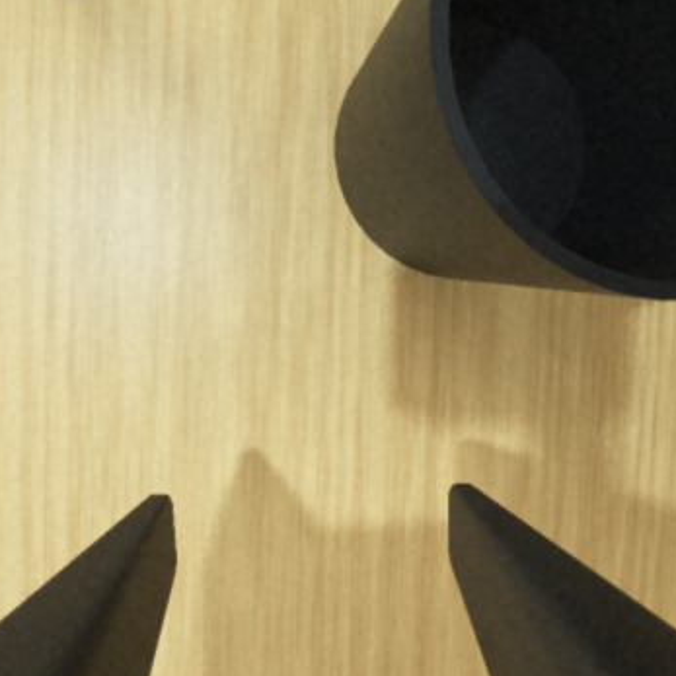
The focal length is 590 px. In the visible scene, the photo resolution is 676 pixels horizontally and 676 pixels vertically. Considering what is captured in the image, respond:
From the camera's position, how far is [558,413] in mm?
202

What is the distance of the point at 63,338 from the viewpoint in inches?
6.85

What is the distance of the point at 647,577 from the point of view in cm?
21.5

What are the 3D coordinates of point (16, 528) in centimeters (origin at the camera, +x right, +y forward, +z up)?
(-9.8, 18.0, -5.8)

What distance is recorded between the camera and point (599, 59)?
0.17 metres

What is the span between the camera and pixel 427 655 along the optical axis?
0.677 feet

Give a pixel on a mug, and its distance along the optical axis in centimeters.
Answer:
[618,51], 15.8 centimeters

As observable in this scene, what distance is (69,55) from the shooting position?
0.16 meters

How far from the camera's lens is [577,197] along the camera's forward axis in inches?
7.37

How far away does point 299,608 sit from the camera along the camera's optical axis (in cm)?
19.7

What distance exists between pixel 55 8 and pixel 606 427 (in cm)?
21.8

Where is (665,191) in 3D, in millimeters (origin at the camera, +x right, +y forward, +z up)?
(80, 147, 36)
